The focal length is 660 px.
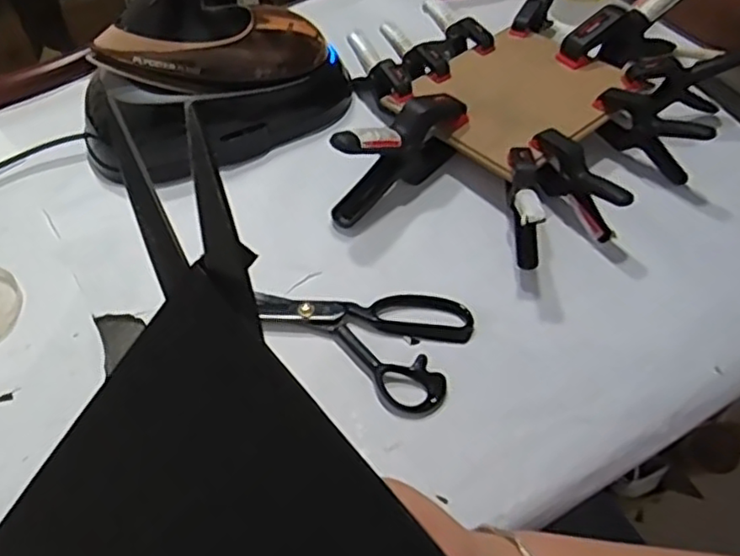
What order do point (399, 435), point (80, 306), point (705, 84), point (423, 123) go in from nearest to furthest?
1. point (399, 435)
2. point (80, 306)
3. point (423, 123)
4. point (705, 84)

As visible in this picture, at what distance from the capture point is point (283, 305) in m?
0.582

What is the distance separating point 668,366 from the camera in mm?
566

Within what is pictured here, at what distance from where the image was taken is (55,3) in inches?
75.12

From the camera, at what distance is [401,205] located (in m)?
0.665

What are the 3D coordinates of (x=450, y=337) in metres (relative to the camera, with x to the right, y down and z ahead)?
(0.065, 0.048, 0.567)

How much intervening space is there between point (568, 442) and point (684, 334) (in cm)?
14.4

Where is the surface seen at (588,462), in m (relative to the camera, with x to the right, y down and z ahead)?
(0.156, 0.133, 0.513)

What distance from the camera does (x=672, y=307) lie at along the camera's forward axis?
598 mm

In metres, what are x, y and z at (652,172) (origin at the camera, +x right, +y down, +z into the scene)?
(0.273, -0.106, 0.682)

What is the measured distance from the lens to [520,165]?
0.599 meters

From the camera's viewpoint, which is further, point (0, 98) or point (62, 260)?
point (0, 98)

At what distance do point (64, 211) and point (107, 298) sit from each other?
0.130m

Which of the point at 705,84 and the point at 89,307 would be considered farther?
the point at 705,84

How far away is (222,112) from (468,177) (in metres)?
0.286

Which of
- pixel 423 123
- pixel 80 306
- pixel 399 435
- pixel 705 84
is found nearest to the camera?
pixel 399 435

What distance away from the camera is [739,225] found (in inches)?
25.77

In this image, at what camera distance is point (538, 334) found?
1.891 ft

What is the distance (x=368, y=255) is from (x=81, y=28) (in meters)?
1.804

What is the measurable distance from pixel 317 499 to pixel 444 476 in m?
0.219

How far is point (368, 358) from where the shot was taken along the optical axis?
0.548 metres

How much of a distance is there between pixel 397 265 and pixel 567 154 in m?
0.185

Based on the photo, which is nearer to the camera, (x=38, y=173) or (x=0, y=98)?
(x=38, y=173)
